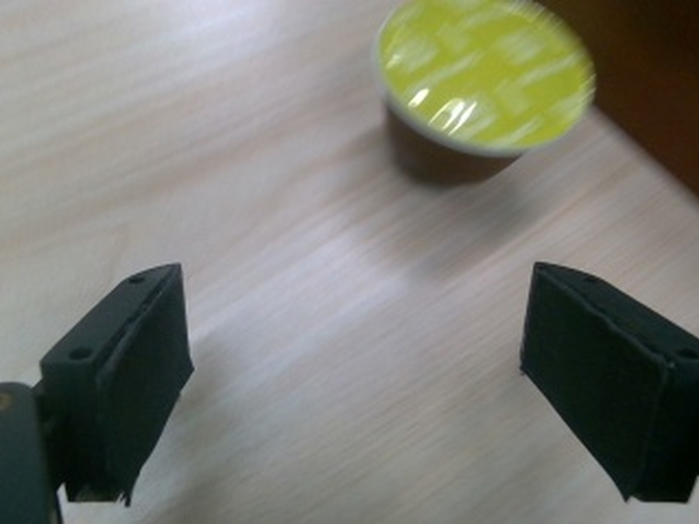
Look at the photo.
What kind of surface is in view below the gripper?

It is a light surface with a wood-grain pattern.

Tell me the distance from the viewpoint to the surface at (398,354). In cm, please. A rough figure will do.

13

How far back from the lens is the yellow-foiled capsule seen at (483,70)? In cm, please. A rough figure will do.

12

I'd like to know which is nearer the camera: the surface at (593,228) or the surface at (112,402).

surface at (112,402)

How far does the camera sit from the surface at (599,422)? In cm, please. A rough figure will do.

7

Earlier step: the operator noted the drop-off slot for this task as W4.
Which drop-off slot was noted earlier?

Slot W4

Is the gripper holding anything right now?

No, the gripper's jaws are open and there is nothing between them.

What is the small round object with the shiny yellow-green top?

It looks like a coffee capsule with a foil lid.

